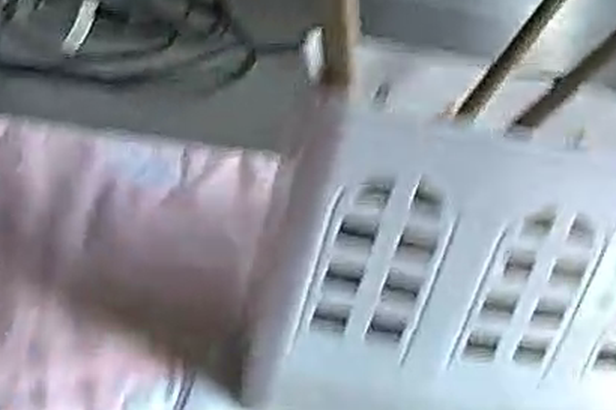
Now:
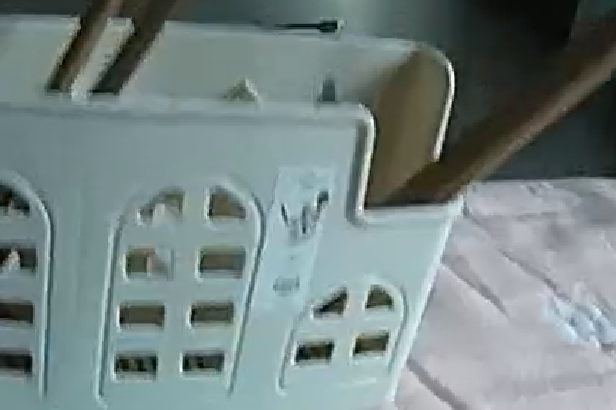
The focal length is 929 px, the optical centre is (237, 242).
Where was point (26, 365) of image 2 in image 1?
[397, 335]
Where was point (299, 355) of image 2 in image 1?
[597, 358]
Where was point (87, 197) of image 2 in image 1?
[487, 209]
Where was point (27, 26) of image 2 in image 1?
[433, 64]
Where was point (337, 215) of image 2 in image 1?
out of view
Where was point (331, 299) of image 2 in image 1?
out of view
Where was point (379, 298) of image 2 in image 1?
out of view
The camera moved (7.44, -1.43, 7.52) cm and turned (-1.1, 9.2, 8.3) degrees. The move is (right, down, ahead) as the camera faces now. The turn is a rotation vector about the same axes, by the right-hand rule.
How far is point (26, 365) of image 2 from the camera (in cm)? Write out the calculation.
Same point in image 1: (397, 335)
Lens distortion: small
With the camera's turn undone = (397, 335) rotated by (1.1, -9.2, -8.3) degrees = (257, 303)
Parallax in x = 257 - 26 = 231 px
Pixels from centre = 257 - 237 = 20 px
Depth = (focal length * move right - pixels from centre * move ahead) / parallax = (929 * 7.44 - 20 * 7.52) / 231 = (6911.76 - 150.4) / 231 = 6761.36 / 231 = 29.3 cm
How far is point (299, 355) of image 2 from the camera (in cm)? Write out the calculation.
Same point in image 1: (597, 358)
Lens distortion: too large to triangulate
Depth by eye ≈ 30.9 cm
